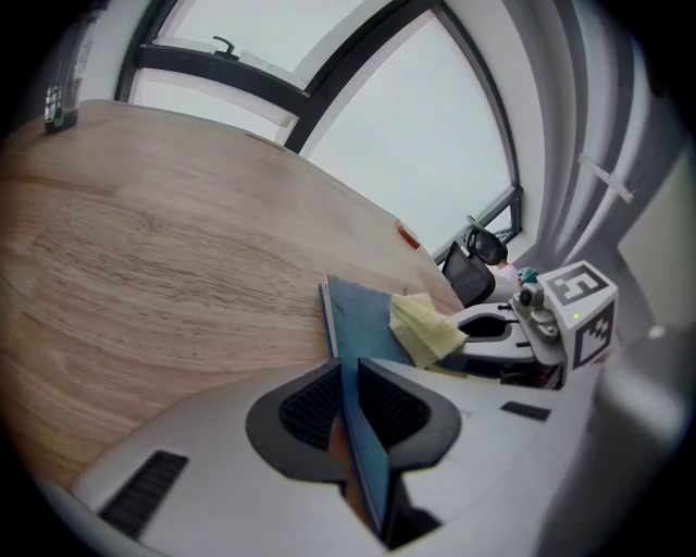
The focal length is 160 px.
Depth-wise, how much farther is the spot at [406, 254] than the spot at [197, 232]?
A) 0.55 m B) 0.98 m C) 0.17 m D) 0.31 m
D
